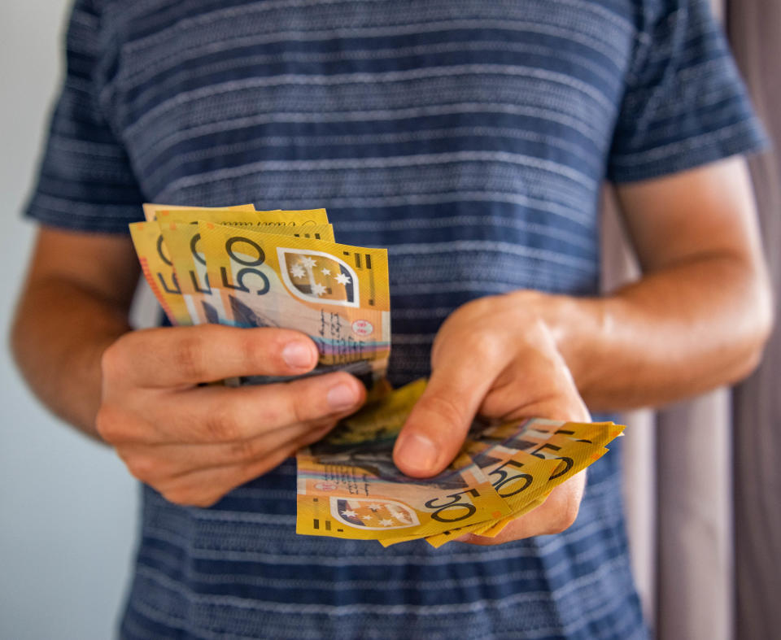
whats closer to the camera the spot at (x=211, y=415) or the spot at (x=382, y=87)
spot at (x=211, y=415)
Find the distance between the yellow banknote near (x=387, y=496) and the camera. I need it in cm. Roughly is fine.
23
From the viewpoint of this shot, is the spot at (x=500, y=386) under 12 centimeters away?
no
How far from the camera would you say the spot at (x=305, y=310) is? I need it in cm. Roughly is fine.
24
